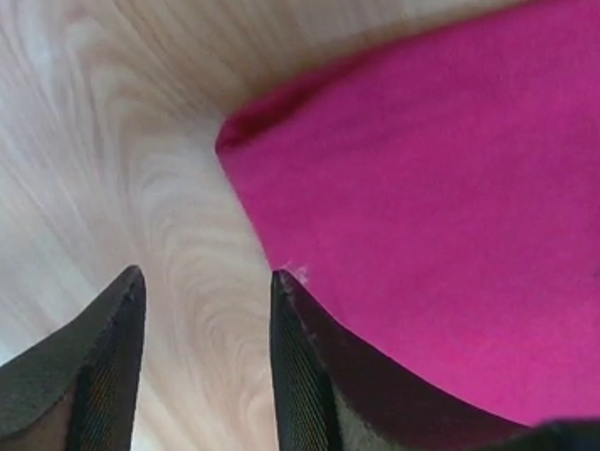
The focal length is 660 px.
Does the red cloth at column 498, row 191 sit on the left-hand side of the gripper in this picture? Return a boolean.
False
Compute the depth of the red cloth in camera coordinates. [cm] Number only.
17.1
